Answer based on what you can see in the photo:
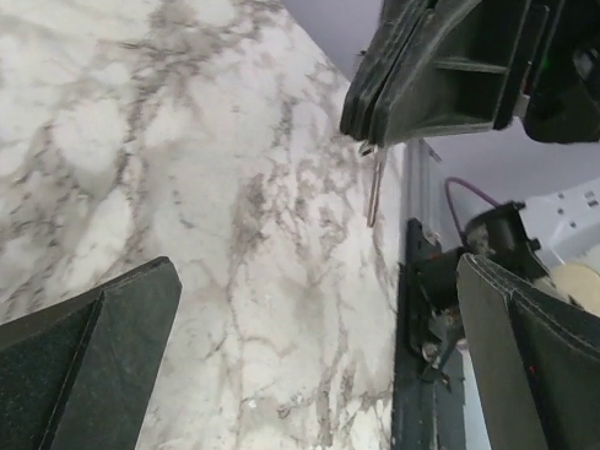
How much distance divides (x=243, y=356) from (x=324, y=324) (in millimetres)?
98

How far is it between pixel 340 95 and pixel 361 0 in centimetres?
13.0

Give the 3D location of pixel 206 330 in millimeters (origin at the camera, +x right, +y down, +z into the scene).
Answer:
(-61, 69, 327)

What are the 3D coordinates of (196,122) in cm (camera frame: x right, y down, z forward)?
(-8.5, -8.6, 40.5)

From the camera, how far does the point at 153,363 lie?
0.445ft

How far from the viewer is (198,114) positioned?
41.1 centimetres

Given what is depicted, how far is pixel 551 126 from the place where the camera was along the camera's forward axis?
28.0 centimetres

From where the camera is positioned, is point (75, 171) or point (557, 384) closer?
point (557, 384)

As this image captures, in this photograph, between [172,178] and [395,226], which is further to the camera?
[395,226]

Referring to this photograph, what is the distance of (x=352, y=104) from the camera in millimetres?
134

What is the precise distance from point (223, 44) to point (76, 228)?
0.894ft

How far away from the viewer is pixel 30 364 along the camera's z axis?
0.08m

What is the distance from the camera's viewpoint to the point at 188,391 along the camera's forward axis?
29.8 cm

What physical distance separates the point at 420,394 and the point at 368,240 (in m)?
0.17

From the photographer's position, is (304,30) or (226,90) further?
(304,30)

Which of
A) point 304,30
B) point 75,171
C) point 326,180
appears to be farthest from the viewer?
point 304,30

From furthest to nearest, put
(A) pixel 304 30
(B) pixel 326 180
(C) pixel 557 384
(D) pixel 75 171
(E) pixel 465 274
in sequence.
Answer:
(A) pixel 304 30, (B) pixel 326 180, (D) pixel 75 171, (E) pixel 465 274, (C) pixel 557 384

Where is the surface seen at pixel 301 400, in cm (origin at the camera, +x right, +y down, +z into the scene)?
(0.1, 13.0, 36.2)

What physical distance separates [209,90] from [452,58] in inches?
12.23

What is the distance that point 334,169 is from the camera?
1.778ft

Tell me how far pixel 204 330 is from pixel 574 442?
0.27 meters

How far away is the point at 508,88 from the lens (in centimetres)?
18.4

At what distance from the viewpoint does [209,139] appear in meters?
0.41
